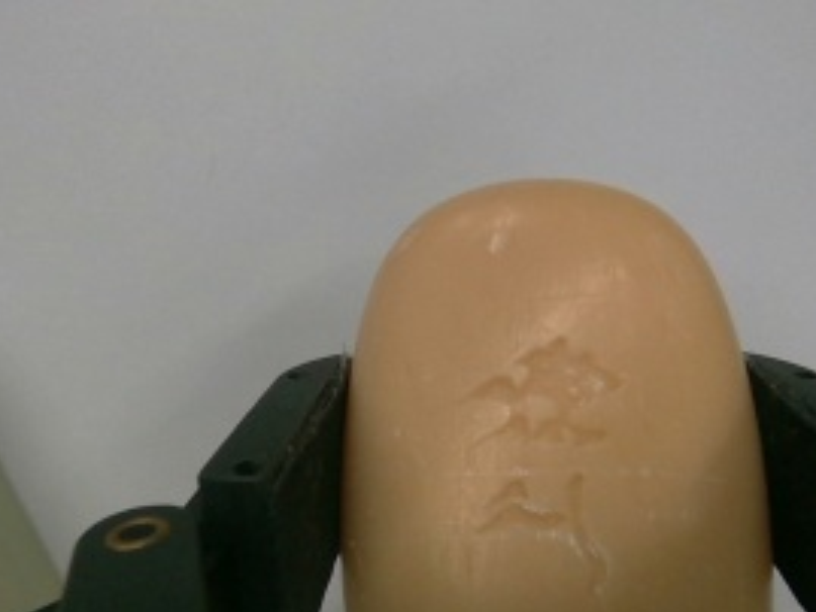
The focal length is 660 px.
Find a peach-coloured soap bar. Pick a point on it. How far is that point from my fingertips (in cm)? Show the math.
Where the fingertips would meet: pixel (533, 401), depth ~ 11.2 cm
Peach-coloured soap bar: pixel (559, 565), depth ~ 7.1 cm
Forward = object depth - fingertip depth = 7.1 - 11.2 = -4.1 cm
Right of the fingertips ~ -0.1 cm
Down from the fingertips ~ 1.5 cm
Total distance = sqrt(forward**2 + right**2 + down**2) = sqrt((-4.1)**2 + (-0.1)**2 + 1.5**2) = 4.4 cm
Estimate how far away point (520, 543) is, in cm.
7.2
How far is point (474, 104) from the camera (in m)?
0.209
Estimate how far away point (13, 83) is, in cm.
22.0
